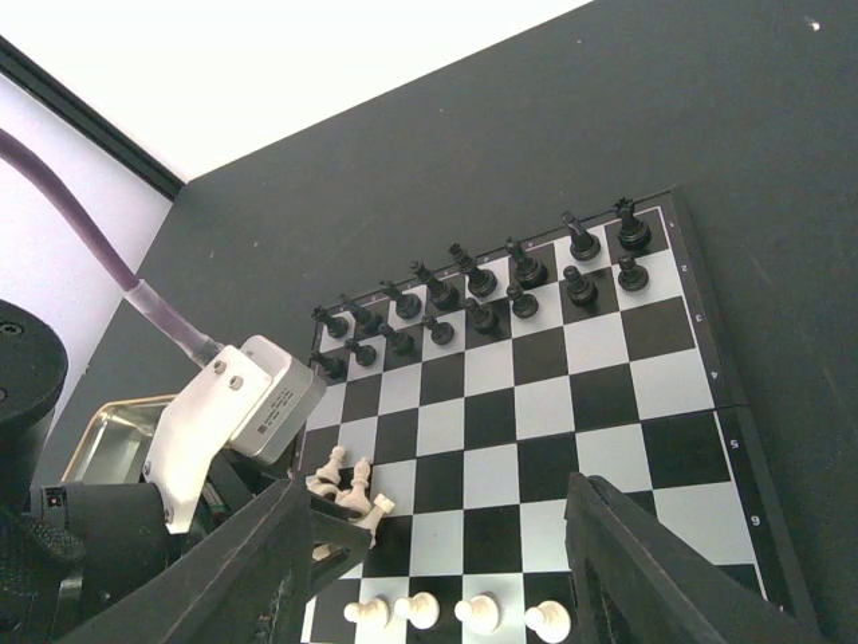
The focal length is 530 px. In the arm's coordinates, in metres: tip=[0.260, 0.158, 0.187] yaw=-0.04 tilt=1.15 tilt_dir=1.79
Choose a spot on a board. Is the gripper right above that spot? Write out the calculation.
Board: at (618, 389)
Going straight down, the gripper lands at: (642, 613)
Gap right in the picture ~ 0.010 m, ignoring height (the point only appears left of the landing spot because of the viewpoint)
Gap up in the picture ~ 0.099 m
Picture right, in the arm's axes = (cos(yaw), sin(yaw)) = (cos(-0.04), sin(-0.04)) = (0.999, -0.040)
Picture up, in the arm's axes = (-sin(yaw), cos(yaw)) = (0.040, 0.999)
Move = gap right * picture right + gap up * picture up = 0.010 * (0.999, -0.040) + 0.099 * (0.040, 0.999) = (0.014, 0.099) m
New position = tip + move = (0.260, 0.158) + (0.014, 0.099) = (0.274, 0.257) m
Distance to move = sqrt(0.014**2 + 0.099**2) = 0.100 m
Lined up (within 0.02 m)? 0.100 >= 0.02, so no
